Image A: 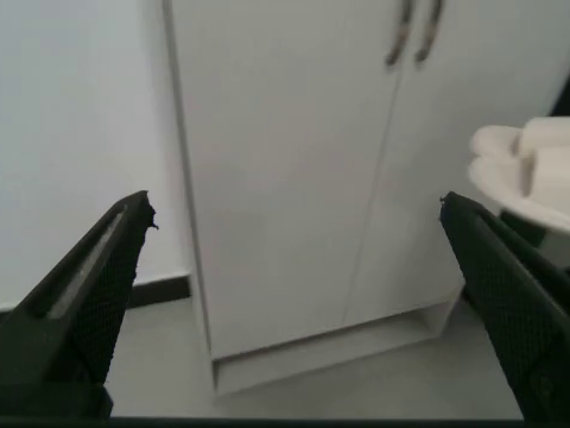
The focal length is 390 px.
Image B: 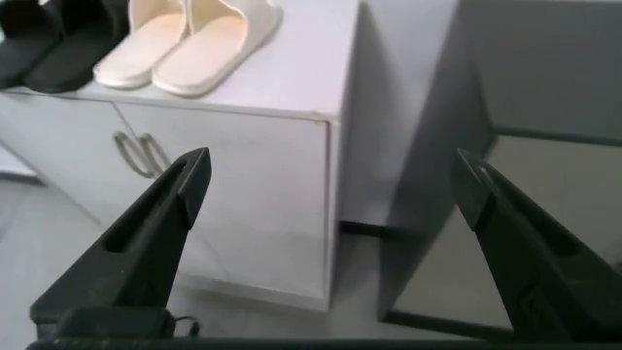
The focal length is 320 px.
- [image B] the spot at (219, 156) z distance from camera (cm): 40.6
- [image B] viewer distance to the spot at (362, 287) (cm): 88.9
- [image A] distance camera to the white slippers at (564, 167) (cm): 24.6
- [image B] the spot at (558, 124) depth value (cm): 30.8
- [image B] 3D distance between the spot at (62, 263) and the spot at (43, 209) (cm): 21.8
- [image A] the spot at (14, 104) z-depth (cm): 49.6
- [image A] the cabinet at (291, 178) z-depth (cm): 41.6
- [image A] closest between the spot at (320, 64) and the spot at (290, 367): spot at (320, 64)
